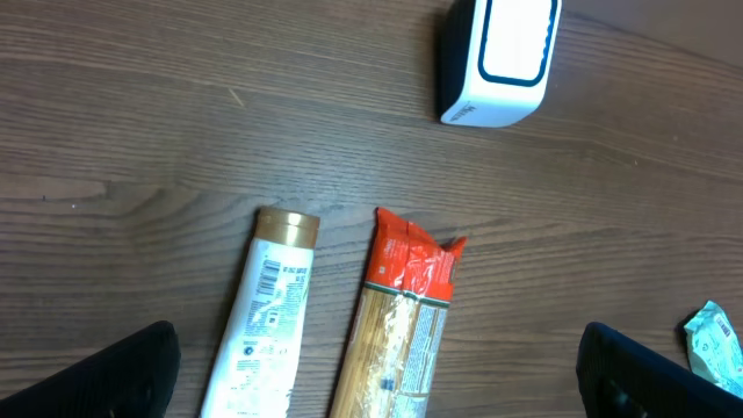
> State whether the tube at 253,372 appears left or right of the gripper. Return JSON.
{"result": "left"}
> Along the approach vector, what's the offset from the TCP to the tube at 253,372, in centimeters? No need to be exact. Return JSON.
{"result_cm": 13}
